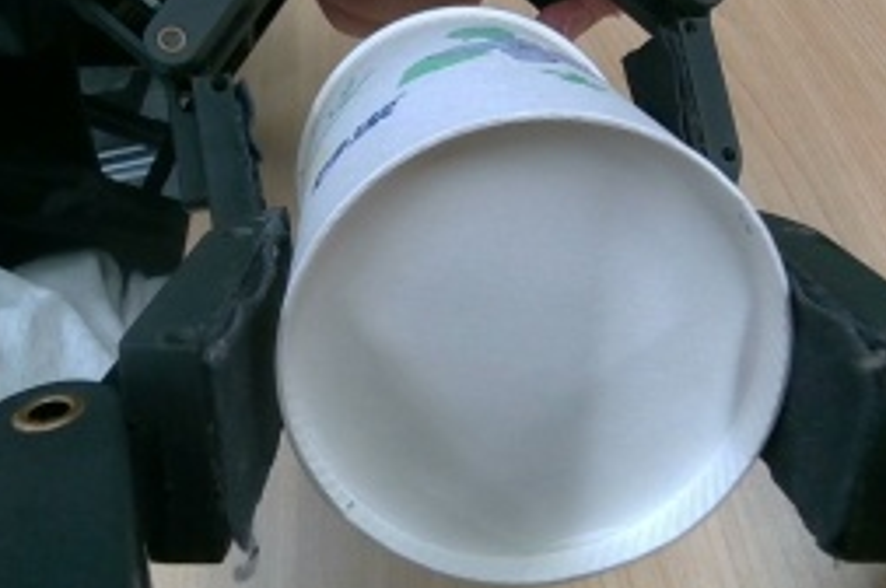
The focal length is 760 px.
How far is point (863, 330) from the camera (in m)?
0.070
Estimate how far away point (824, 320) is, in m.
0.074
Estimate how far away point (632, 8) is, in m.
0.162
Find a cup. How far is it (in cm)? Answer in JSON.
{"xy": [527, 344], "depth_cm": 7.6}
